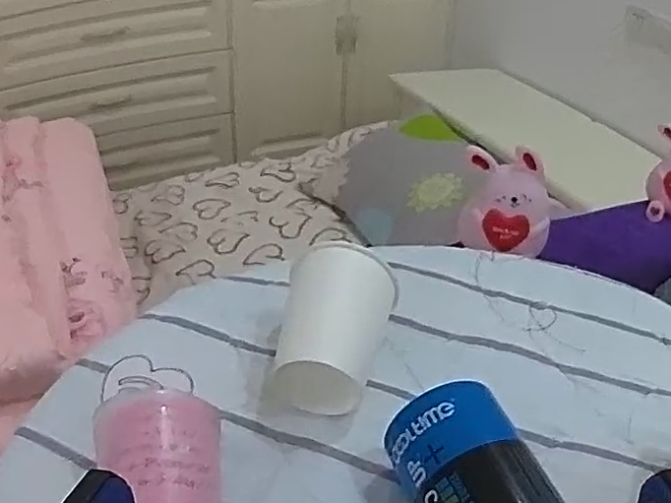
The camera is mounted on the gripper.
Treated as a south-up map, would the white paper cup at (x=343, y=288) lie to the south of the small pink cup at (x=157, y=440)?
Yes
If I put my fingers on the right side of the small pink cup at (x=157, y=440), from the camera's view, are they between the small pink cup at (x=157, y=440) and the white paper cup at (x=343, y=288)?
Yes
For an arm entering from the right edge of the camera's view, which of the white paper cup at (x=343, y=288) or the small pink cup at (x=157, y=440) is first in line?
The white paper cup
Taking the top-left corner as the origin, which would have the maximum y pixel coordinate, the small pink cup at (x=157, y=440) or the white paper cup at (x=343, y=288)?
The small pink cup
